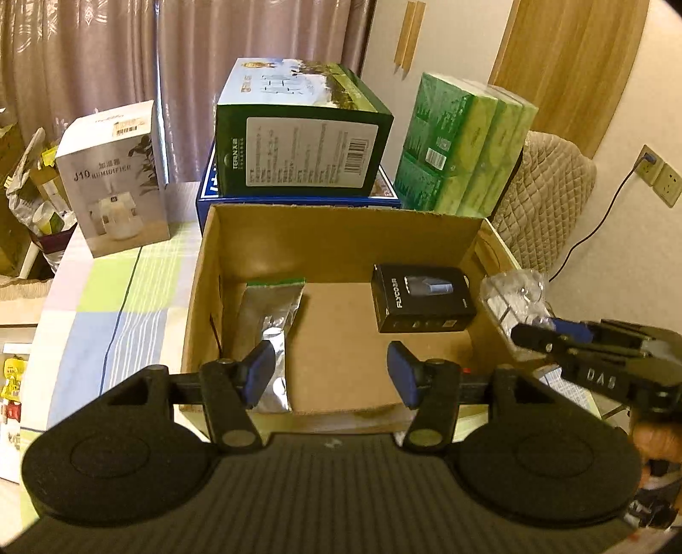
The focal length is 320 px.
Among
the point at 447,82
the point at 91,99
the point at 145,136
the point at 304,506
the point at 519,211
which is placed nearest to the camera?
the point at 304,506

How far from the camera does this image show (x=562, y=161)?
0.62 metres

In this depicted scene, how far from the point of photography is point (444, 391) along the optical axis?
0.08 metres

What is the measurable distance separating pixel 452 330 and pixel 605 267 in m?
0.72

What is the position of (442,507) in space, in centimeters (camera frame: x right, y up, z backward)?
(1.8, -4.0, -4.0)

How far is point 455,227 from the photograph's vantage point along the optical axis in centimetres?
38.1

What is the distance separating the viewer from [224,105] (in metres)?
0.29

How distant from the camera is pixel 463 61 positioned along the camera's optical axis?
0.56 meters

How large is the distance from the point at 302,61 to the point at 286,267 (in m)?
0.36

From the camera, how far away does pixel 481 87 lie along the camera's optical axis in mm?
399

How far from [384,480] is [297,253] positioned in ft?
1.12

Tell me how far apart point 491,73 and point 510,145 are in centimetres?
17.3

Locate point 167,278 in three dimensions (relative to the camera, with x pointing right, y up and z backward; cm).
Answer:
(-22.6, -1.1, -39.4)

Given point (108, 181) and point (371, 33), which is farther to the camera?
point (371, 33)

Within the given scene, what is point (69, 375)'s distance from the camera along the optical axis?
0.27 meters

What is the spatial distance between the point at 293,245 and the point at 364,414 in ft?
0.72

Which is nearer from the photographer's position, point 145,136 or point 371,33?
point 145,136

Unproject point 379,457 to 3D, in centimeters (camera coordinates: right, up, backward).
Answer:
(0.9, -3.7, -5.5)

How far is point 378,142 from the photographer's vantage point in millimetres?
361

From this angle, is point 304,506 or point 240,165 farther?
point 240,165

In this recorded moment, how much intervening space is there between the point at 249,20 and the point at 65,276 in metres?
1.16

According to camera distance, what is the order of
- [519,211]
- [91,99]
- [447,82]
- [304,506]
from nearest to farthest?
[304,506], [447,82], [519,211], [91,99]

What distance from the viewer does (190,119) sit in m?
1.18
